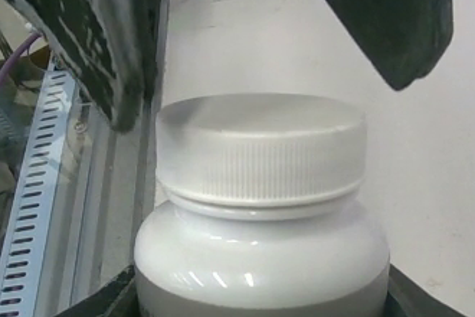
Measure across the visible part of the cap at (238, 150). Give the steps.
Actual size ≈ 3.6 cm
Endpoints: (157, 150), (364, 150)
Size in pixels = 364 − 157 = 207 px
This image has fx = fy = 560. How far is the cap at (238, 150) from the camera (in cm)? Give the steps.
Distance from the camera = focal length × actual size / size in pixels = 560 × 3.6 / 207 = 9.7 cm
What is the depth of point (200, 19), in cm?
57.6
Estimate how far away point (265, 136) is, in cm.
8.9
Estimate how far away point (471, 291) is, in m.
0.38
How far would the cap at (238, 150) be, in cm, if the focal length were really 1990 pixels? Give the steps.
Distance from the camera = focal length × actual size / size in pixels = 1990 × 3.6 / 207 = 34.6 cm
